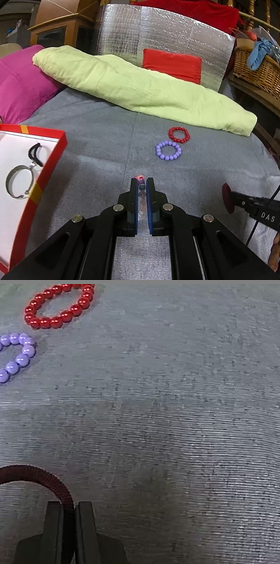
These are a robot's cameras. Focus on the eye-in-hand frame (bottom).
Between the point at (50, 416) and the point at (193, 454), the greater distance from the camera belongs to the point at (50, 416).
From the lens, the point at (49, 284) is about 282 mm away.
Seen from the camera, the point at (59, 428) lies at a depth of 178 mm.
In camera coordinates, the point at (36, 512) has a depth of 150 mm.
The point at (145, 400) has a depth from the camera of 182 mm.
From the lens, the point at (19, 555) is about 85 mm away.
The straight-line distance between the point at (193, 454) and the point at (59, 428) is 76 mm.
